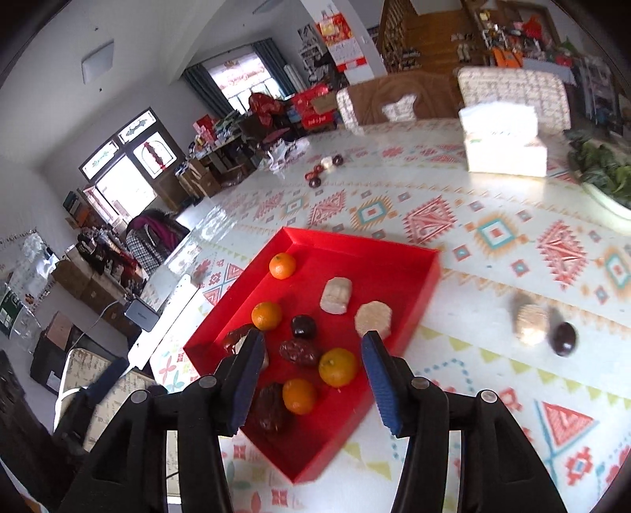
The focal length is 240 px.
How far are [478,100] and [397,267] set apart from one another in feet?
2.44

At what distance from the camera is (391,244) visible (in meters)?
0.24

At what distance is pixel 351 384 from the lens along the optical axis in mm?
192

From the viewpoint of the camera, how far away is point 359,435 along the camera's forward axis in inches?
6.34

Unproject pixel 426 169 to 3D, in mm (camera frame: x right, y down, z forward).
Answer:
(196, -175, 354)

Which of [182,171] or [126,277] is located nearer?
[126,277]

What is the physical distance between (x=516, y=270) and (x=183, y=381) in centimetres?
43.6

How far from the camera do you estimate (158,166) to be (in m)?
3.92

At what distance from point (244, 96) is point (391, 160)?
6111 mm

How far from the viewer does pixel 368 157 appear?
1.570 feet

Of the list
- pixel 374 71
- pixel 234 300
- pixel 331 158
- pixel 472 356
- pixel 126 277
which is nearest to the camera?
pixel 472 356

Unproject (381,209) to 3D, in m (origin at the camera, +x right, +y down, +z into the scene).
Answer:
(0.103, -0.092, 0.337)

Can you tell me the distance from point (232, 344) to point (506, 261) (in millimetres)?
310

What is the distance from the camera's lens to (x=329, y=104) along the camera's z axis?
86.23 inches

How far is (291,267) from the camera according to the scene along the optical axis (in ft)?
1.02

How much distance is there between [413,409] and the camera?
0.06 m

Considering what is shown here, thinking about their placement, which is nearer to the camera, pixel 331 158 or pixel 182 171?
pixel 331 158

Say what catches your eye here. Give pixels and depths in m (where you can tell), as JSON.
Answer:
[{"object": "red tray", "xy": [418, 294]}, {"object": "counter", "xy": [493, 197], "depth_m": 0.248}, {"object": "dark date", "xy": [563, 338]}]
